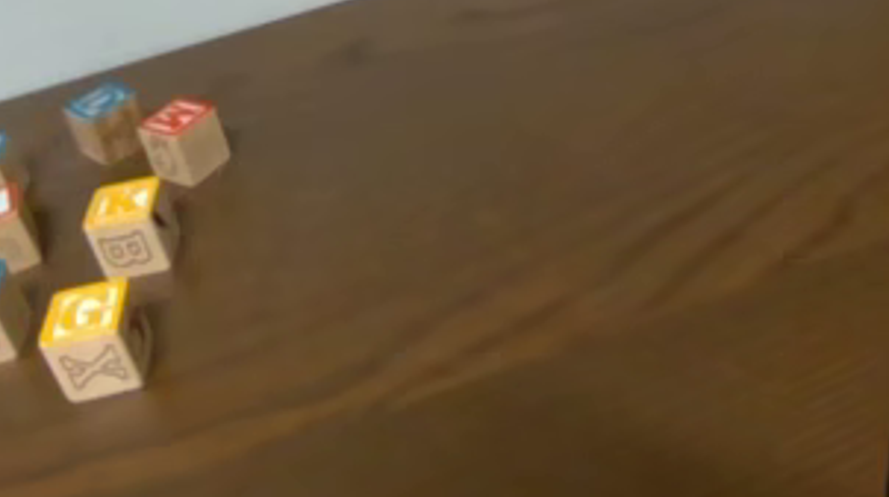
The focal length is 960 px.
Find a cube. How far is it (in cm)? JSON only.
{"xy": [95, 333], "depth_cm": 34.2}
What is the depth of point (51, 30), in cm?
59.4
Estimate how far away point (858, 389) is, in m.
0.293
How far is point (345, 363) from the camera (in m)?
0.347
